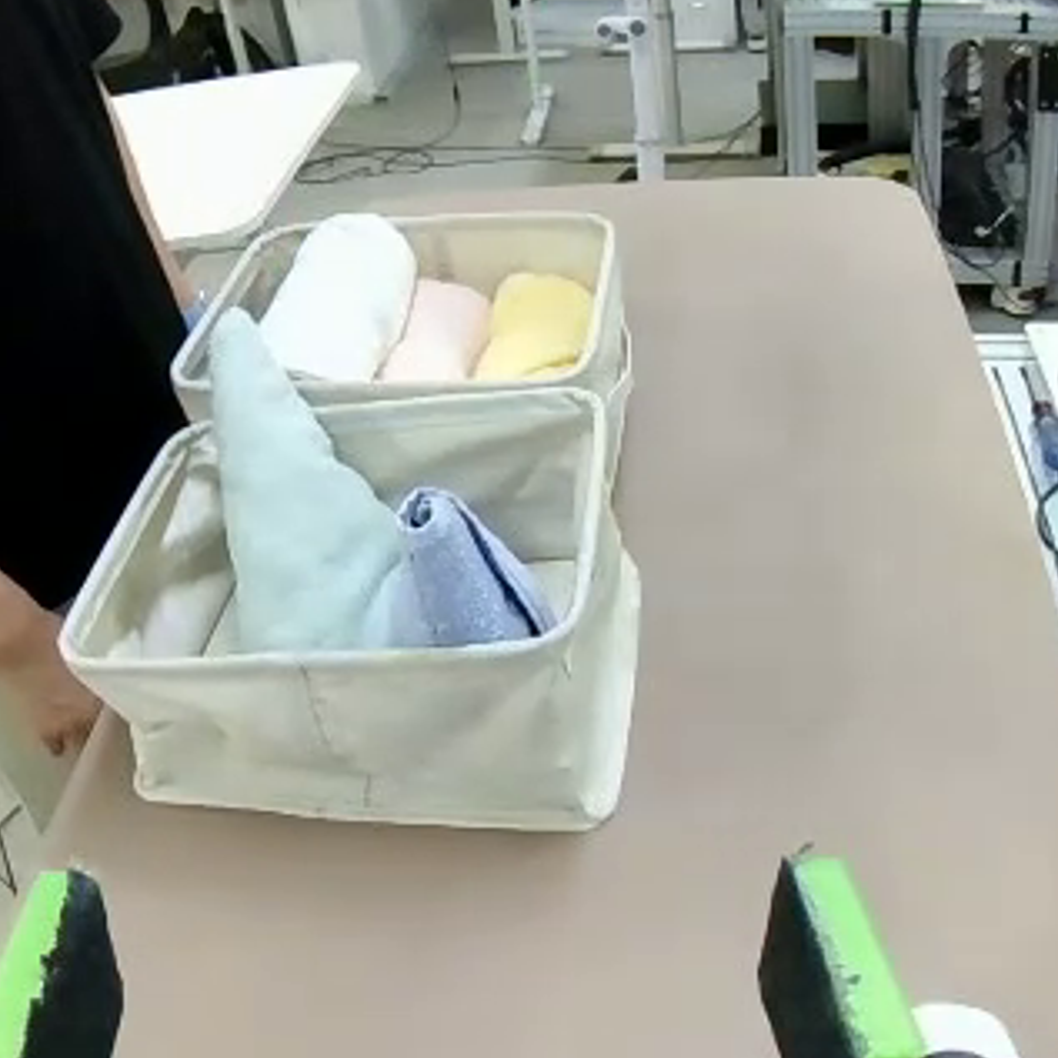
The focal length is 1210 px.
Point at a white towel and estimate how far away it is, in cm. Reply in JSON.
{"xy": [335, 318], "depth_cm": 79.2}
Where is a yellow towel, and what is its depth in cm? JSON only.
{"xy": [542, 312], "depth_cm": 86.2}
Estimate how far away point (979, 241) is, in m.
2.56
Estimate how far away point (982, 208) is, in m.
2.55
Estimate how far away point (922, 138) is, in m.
2.25
